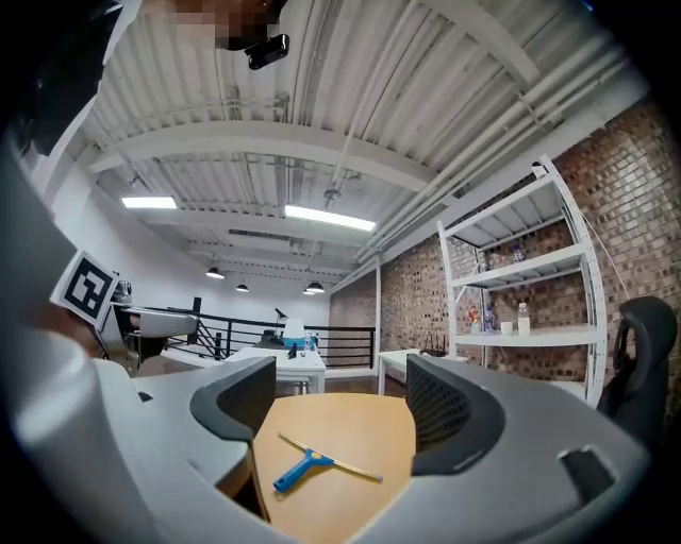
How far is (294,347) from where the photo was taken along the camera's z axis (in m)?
1.445

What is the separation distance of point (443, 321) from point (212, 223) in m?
4.252

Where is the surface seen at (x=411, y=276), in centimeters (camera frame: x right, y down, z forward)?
(116.8, 11.1, 258.6)

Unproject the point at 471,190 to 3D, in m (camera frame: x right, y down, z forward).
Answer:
(1.623, -0.996, 1.565)

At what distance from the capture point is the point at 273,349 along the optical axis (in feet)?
5.602

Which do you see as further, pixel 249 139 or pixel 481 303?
pixel 481 303

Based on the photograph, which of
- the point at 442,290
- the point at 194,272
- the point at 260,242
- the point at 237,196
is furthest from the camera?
the point at 194,272

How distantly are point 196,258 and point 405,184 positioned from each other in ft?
20.692

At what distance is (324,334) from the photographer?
5031mm

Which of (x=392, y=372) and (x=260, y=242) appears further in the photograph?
(x=260, y=242)

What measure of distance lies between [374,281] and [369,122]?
3210 mm

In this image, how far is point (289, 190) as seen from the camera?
2.325 metres

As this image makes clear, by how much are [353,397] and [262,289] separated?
5.227 metres

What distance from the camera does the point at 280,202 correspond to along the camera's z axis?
260.0cm

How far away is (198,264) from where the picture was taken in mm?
4501

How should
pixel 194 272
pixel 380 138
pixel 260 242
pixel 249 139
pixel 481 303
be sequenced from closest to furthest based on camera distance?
1. pixel 249 139
2. pixel 481 303
3. pixel 380 138
4. pixel 260 242
5. pixel 194 272

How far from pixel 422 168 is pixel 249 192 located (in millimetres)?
2614

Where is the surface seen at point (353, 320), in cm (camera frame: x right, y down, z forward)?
(36.0, 152.6, 474.9)

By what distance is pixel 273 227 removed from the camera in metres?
2.933

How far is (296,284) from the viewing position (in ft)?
18.089

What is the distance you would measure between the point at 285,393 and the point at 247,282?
4.156 metres

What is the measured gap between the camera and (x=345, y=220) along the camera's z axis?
2058 millimetres

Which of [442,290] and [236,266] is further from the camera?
[236,266]
